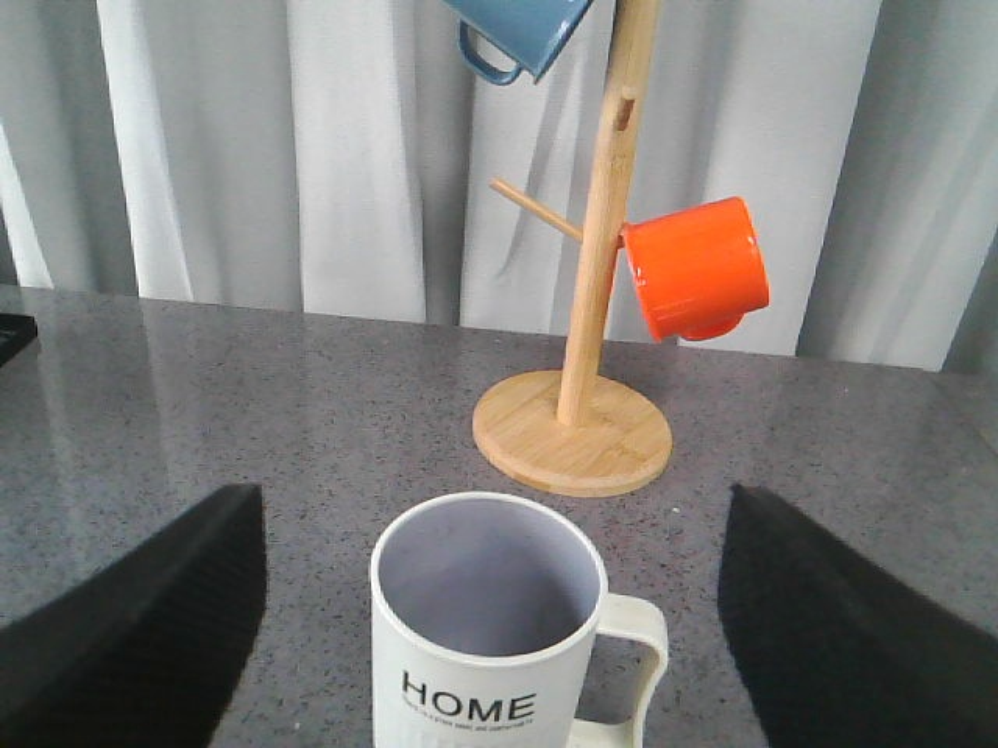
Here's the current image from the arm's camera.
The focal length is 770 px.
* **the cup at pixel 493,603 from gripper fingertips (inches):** 8.6
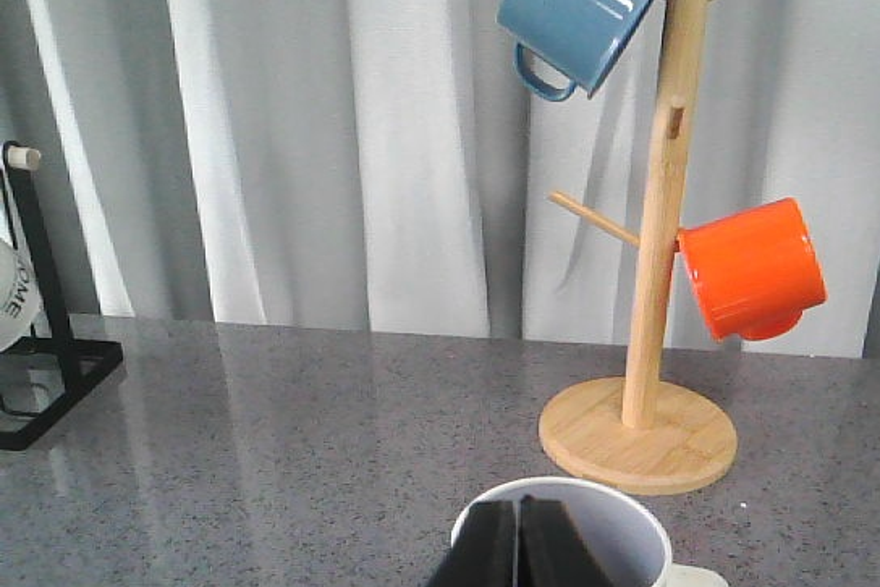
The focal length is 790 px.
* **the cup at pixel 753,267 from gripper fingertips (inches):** 14.6
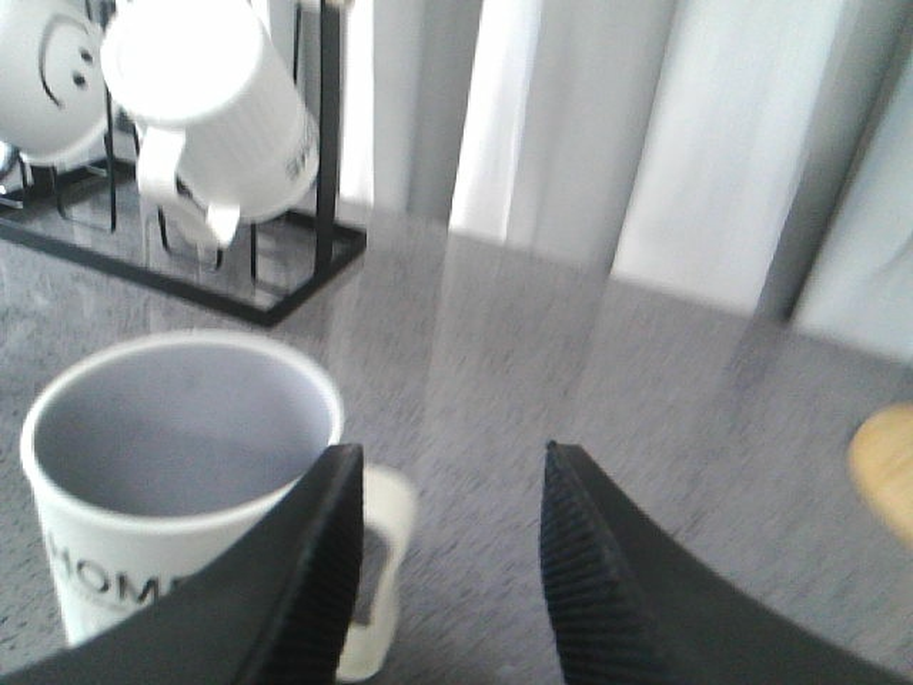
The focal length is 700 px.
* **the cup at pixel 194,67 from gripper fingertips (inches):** 11.2
